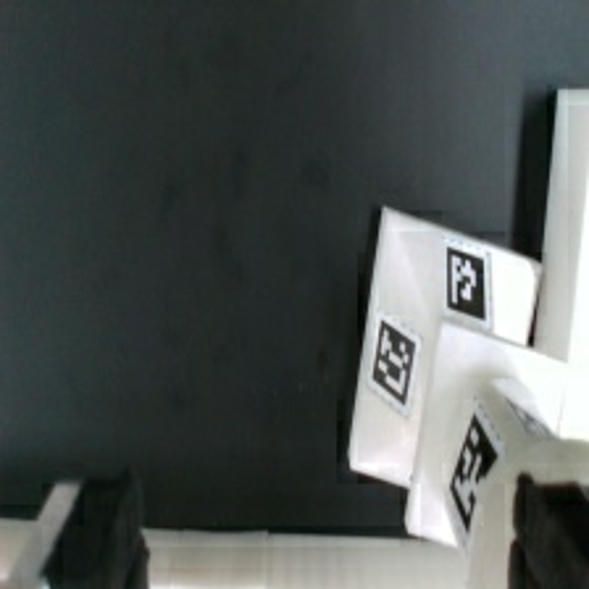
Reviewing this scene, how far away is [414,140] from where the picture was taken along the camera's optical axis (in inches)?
8.75

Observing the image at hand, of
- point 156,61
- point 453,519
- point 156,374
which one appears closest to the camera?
point 453,519

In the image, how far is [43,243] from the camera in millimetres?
227

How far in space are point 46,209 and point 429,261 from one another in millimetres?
206

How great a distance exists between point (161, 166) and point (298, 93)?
7.6 cm

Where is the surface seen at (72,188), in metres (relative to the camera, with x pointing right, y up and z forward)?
(-0.121, 0.031, 0.223)

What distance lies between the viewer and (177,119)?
0.219m

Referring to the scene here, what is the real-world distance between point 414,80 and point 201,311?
0.135m

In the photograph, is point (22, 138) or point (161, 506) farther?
point (161, 506)

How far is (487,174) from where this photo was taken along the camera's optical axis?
22.6 cm

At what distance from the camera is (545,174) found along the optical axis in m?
0.226

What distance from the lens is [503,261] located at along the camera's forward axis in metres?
0.222

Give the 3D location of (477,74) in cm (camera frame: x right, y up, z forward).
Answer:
(9.3, 6.3, 21.8)

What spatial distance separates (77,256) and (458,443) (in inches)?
7.89

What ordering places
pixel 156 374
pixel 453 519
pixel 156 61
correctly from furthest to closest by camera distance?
1. pixel 156 374
2. pixel 156 61
3. pixel 453 519

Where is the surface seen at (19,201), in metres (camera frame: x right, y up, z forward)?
(-0.150, 0.027, 0.223)

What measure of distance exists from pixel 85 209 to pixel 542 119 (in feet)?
0.808

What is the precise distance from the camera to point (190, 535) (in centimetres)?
25.0

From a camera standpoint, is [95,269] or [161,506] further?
[161,506]

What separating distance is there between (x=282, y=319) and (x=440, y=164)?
0.098 m

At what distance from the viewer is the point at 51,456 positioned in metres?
0.244

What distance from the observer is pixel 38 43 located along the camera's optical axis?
8.35 inches

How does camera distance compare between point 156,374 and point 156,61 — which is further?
point 156,374
